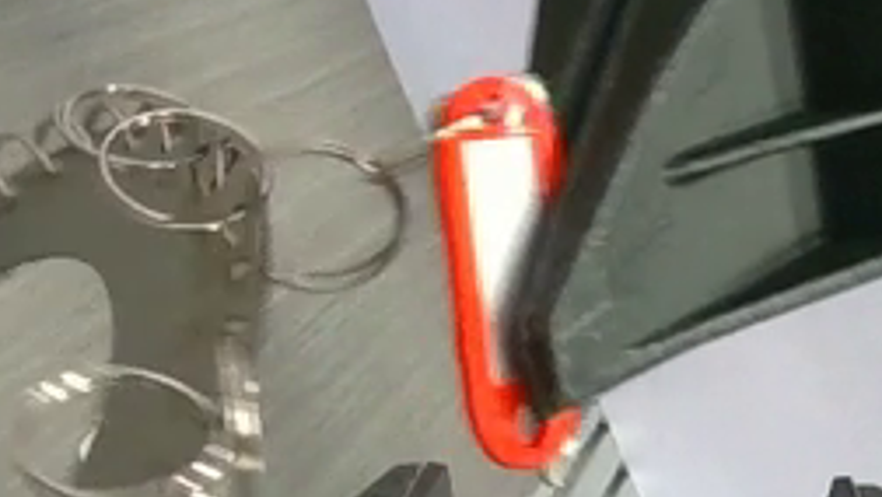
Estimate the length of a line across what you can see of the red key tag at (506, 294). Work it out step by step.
Physical size ≈ 4.7 cm
Endpoints: (492, 78), (518, 465)
Size in pixels = √((518 − 492)² + (465 − 78)²) = 388 px
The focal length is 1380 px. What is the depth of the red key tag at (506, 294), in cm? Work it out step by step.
Depth = focal length × physical size ÷ size in pixels = 1380 × 4.7 ÷ 388 = 16.7 cm
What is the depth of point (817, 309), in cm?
73.1
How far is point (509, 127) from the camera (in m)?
0.17
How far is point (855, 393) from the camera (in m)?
0.74
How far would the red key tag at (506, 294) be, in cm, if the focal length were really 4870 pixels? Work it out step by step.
Depth = focal length × physical size ÷ size in pixels = 4870 × 4.7 ÷ 388 = 59.0 cm
